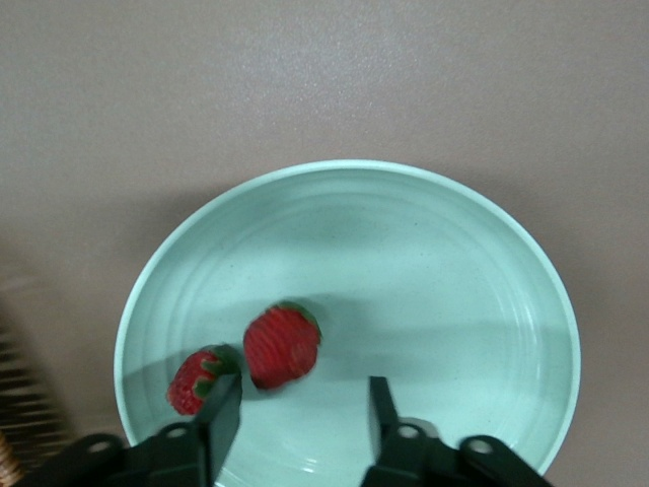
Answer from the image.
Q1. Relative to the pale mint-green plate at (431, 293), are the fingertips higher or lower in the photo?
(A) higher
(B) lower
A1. (B)

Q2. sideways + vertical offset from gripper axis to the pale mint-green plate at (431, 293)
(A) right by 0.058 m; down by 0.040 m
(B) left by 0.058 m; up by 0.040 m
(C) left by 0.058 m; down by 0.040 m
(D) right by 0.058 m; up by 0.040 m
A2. (D)

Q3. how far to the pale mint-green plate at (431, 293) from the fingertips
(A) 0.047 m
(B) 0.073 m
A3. (B)

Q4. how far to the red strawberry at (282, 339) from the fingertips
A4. 0.026 m

